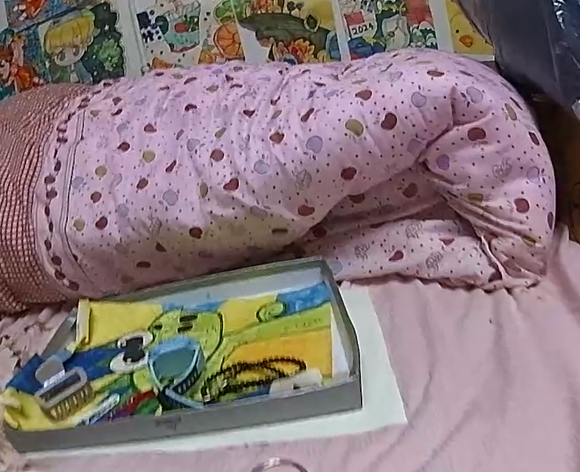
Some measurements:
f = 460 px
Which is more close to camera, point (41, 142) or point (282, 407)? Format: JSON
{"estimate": "point (282, 407)"}
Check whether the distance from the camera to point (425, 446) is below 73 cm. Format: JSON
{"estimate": true}
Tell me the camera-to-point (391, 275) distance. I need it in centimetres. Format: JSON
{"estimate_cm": 58.0}
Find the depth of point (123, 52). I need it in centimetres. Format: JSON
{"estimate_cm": 118.5}
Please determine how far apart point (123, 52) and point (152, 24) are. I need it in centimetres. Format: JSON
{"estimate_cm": 11.6}
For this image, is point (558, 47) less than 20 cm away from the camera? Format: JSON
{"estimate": false}
